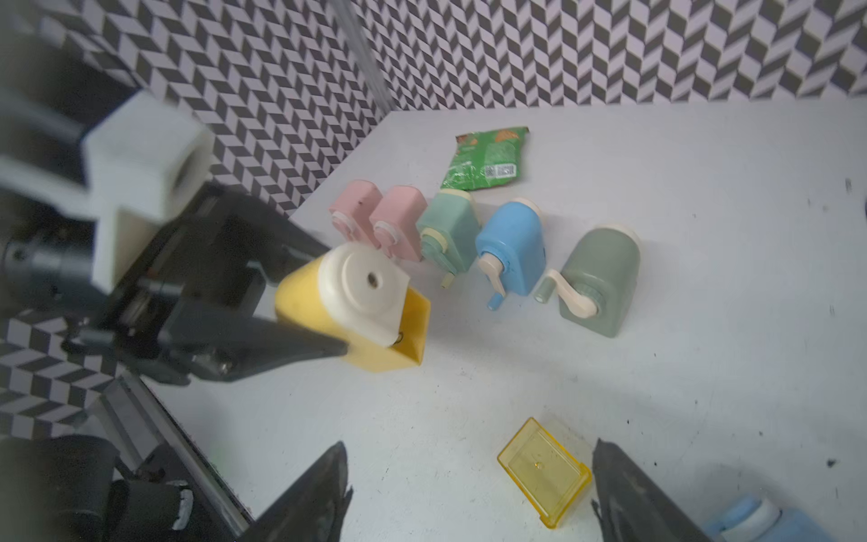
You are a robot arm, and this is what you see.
**Question:** From end to end, how long is the yellow pencil sharpener at [347, 296]?
**Answer:** 9.1 cm

**Question:** Could a parallel gripper set to 8 cm close around the yellow pencil sharpener at [347, 296]? Return a boolean.
**Answer:** true

**Question:** what is distance of the yellow pencil sharpener at [347, 296] to the camera
**Answer:** 16.1 cm

